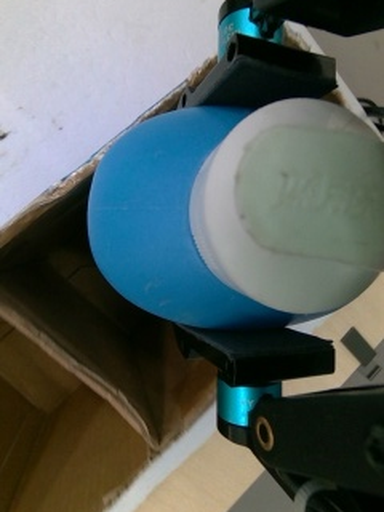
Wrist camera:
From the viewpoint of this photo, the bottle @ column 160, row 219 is 8.2cm away.
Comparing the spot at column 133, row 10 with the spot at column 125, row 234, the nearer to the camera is the spot at column 125, row 234.
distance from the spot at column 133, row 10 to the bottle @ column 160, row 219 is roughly 27.1cm
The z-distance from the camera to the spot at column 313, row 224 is 5.9cm.
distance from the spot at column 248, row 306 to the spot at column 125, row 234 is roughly 3.6cm
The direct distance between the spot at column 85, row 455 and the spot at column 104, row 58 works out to 27.5cm.
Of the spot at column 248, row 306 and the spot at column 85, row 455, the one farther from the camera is the spot at column 85, row 455.
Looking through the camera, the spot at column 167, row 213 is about 8.1cm away.
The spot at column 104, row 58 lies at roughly 27.2cm from the camera.
